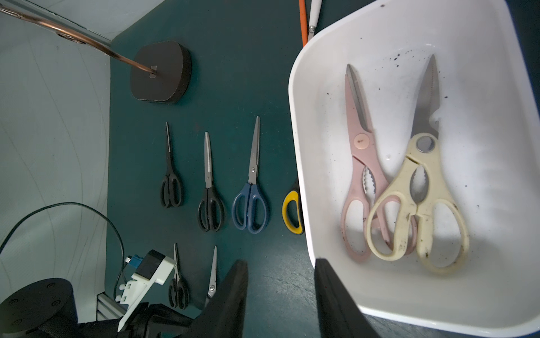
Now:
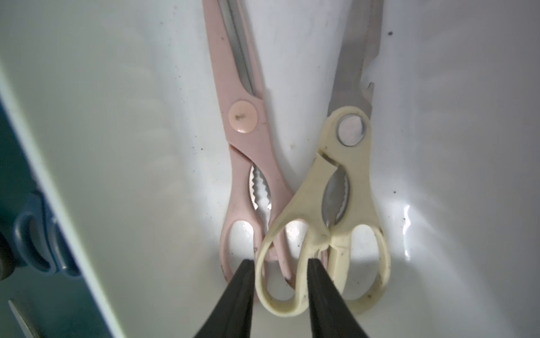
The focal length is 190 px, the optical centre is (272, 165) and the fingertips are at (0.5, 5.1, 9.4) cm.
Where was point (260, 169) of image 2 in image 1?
[369, 169]
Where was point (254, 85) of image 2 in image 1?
[367, 127]
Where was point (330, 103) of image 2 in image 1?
[411, 132]
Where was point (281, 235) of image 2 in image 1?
[382, 210]
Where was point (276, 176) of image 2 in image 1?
[379, 172]
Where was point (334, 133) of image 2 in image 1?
[415, 146]
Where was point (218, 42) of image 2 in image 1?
[351, 109]
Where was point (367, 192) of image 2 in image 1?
[441, 180]
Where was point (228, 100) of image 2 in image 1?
[354, 134]
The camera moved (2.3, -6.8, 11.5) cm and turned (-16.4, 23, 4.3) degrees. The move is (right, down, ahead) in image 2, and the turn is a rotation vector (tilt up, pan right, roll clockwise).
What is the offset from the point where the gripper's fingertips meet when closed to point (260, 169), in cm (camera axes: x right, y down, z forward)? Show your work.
Match in image 1: (369, 169)
Lens distortion: small
With the camera's turn undone = (369, 169) rotated by (16.4, -23, -4.3) degrees = (285, 111)
Disparity in y = 111 - 169 = -58 px
Pixels from centre = 111 - 165 = -54 px
Depth = (focal length * move down - pixels from centre * move ahead) / disparity = (190 * (-6.8) - (-54) * 11.5) / (-58) = (-1292 - (-621)) / (-58) = -671 / (-58) = 11.6 cm
Right of the camera = (x - centre x) * depth / focal length = (260 - 272) * 11.6 / 190 = -0.7 cm
Down from the camera = (y - centre y) * depth / focal length = (169 - 165) * 11.6 / 190 = 0.2 cm
Offset = (right, down, depth) - fingertips = (-0.7, 0.2, 11.6) - (0.5, 5.1, 9.4) = (-1.2, -4.9, 2.2) cm
Between the fingers? no
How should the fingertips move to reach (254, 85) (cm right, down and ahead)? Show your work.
Match in image 1: (367, 127)
Lens distortion: small
With the camera's turn undone = (367, 127) rotated by (16.4, -23, -4.3) degrees = (283, 68)
Disparity in x = 283 - 254 = 29 px
Pixels from centre = 283 - 272 = 11 px
Depth = (focal length * move right - pixels from centre * move ahead) / disparity = (190 * 2.3 - 11 * 11.5) / 29 = (437 - 126.5) / 29 = 310.5 / 29 = 10.7 cm
Right of the camera: about -1.0 cm
Down from the camera: about -4.2 cm
Offset = (right, down, depth) - fingertips = (-1.0, -4.2, 10.7) - (0.5, 5.1, 9.4) = (-1.5, -9.3, 1.3) cm
Between the fingers? no
